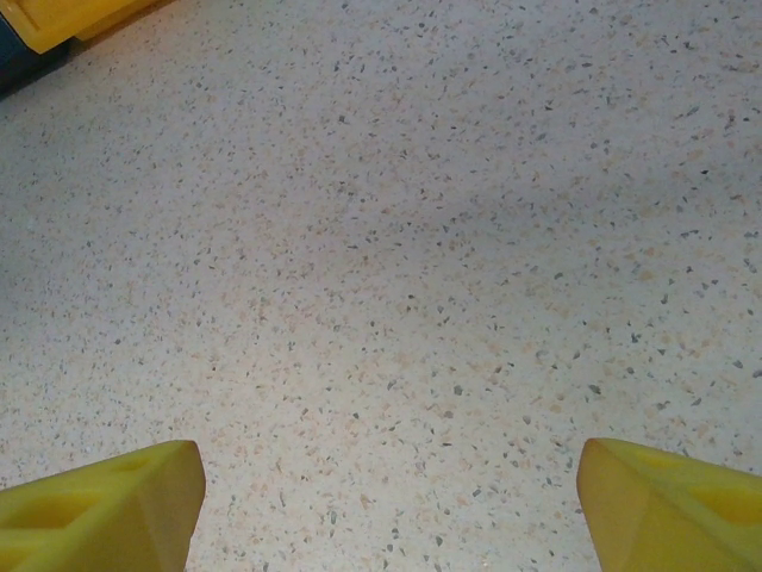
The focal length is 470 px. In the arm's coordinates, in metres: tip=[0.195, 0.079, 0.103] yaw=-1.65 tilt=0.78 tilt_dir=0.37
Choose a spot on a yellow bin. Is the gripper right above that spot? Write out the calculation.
Yellow bin: at (43, 23)
Where the gripper would land: (488, 432)
Offset right in the image ~ -0.264 m
Offset up in the image ~ 0.251 m
Image right, in the arm's axes = (cos(yaw), sin(yaw)) = (cos(-1.65), sin(-1.65)) = (-0.079, -0.997)
Image up, in the arm's axes = (-sin(yaw), cos(yaw)) = (0.997, -0.079)
Move = offset right * image right + offset up * image up = -0.264 * (-0.079, -0.997) + 0.251 * (0.997, -0.079) = (0.271, 0.243) m
New position = tip + move = (0.195, 0.079) + (0.271, 0.243) = (0.466, 0.322) m
Length of the move = sqrt(0.271**2 + 0.243**2) = 0.364 m
Lined up (within 0.02 m)? 0.364 >= 0.02, so no
